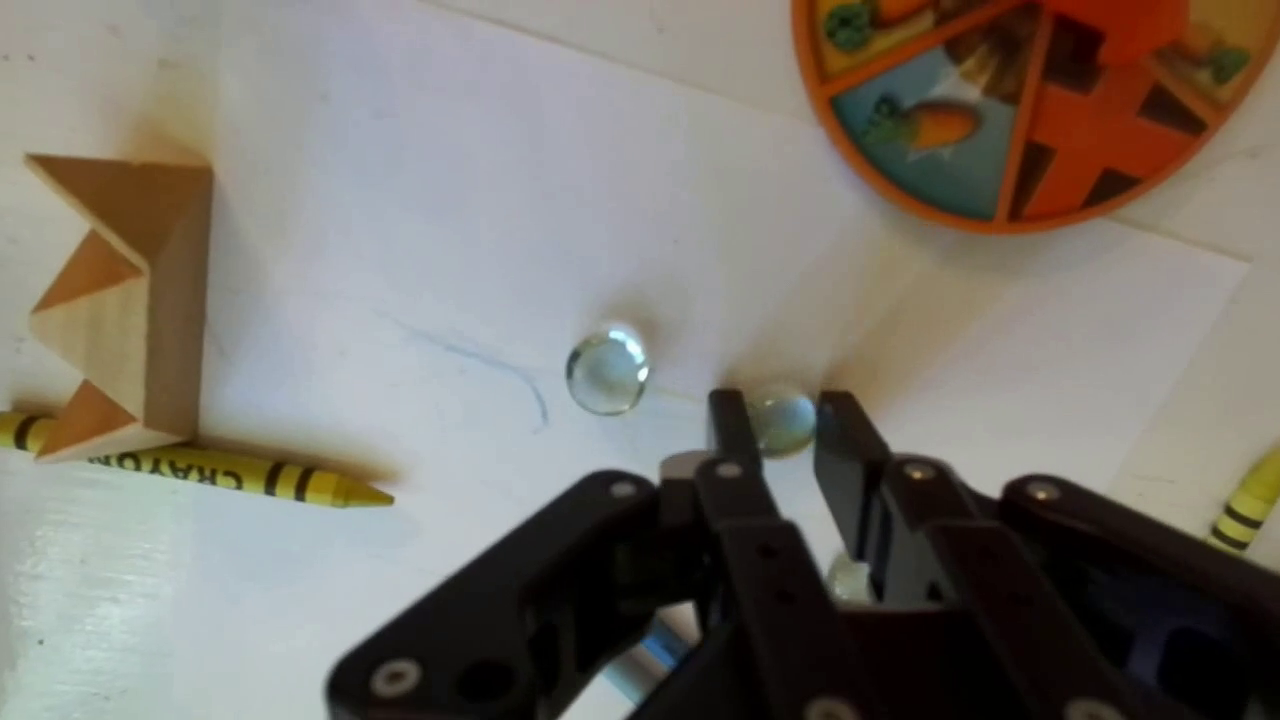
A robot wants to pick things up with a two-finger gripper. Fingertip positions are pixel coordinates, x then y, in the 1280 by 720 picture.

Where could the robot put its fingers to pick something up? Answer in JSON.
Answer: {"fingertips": [[127, 112], [156, 496]]}

